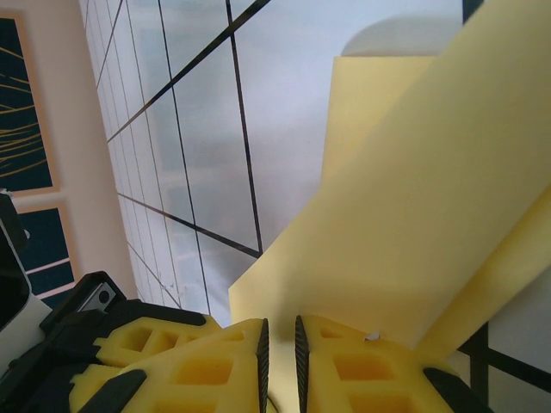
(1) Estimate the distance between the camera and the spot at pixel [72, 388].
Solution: It's roughly 4.3 in from the lens.
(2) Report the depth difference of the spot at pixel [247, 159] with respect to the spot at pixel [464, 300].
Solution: 3.2 in behind.
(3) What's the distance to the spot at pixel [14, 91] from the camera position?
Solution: I'd estimate 24.2 in.
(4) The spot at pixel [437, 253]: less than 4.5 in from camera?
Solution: Yes.
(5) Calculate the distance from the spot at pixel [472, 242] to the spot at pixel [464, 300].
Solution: Estimated: 0.6 in.
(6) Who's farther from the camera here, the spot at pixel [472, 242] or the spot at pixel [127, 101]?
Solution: The spot at pixel [127, 101], it's more distant.
